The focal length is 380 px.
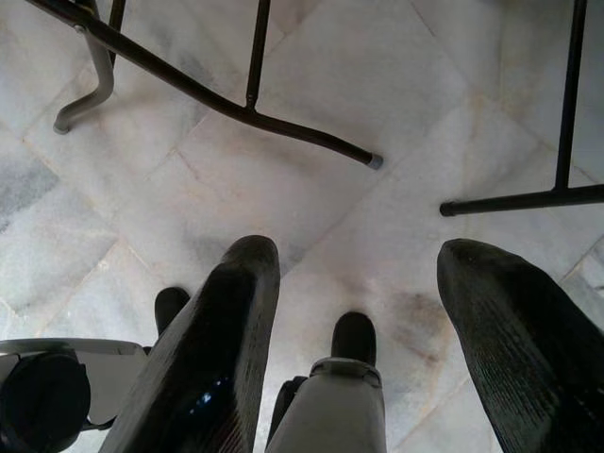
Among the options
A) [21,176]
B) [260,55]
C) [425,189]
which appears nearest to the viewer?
[260,55]

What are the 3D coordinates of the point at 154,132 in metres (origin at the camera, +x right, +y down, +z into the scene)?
(-0.283, -0.175, 0.728)

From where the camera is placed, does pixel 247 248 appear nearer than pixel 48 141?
Yes

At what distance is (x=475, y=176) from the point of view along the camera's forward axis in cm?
64.5

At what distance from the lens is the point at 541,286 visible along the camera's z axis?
6.8 centimetres

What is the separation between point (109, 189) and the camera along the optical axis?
725mm

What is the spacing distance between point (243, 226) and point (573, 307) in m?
0.634

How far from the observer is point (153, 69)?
17.87 inches

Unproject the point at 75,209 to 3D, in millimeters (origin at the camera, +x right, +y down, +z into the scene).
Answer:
(-435, -27, 729)

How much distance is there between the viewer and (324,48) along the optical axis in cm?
70.8

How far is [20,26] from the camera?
31.97 inches

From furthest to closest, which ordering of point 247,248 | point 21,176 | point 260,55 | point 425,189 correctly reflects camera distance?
1. point 21,176
2. point 425,189
3. point 260,55
4. point 247,248

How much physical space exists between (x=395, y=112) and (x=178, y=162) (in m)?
0.408

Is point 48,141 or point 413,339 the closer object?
point 413,339

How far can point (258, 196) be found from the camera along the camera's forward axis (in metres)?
0.685

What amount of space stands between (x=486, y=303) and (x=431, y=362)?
1.982 ft

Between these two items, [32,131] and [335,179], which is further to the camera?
[32,131]

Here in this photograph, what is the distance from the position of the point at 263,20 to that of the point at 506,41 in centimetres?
43.0

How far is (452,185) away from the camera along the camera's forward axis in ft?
2.123

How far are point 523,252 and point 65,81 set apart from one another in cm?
92.5

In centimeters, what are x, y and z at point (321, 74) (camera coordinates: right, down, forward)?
(3.5, -27.7, 70.2)

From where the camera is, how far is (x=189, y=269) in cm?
68.2

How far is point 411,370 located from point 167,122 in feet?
2.044
